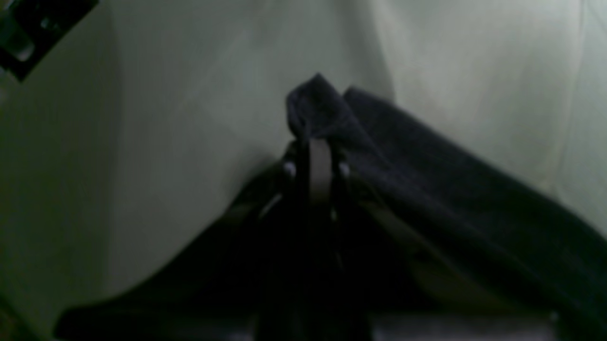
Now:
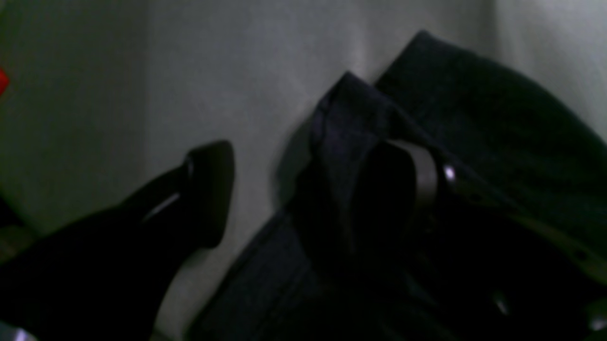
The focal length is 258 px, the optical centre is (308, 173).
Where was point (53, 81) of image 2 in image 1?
[31, 200]
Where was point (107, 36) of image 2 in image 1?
[81, 158]
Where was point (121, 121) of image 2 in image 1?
[88, 231]
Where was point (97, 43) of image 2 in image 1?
[72, 165]
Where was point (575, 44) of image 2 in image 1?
[471, 133]
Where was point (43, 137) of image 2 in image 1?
[19, 250]
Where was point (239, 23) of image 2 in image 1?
[192, 139]
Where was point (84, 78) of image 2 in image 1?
[59, 195]
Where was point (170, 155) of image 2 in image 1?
[131, 258]
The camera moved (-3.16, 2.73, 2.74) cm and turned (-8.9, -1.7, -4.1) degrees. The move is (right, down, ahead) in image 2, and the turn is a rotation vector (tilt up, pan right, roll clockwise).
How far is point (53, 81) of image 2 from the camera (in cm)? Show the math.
In image 1: (31, 200)
Lens distortion: too large to triangulate
Estimated depth ~ 13.0 cm
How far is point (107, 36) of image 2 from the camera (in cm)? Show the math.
In image 1: (81, 158)
Lens distortion: small
Without the rotation = (81, 158) rotated by (8.9, 1.7, 4.1) degrees = (92, 102)
Disparity in y = 102 - 36 = 66 px
Pixels from centre = 102 - 173 = -71 px
Depth = (focal length * move down - pixels from centre * move ahead) / disparity = (258 * 2.73 - (-71) * 2.74) / 66 = (704.34 - (-194.54)) / 66 = 898.88 / 66 = 13.6 cm
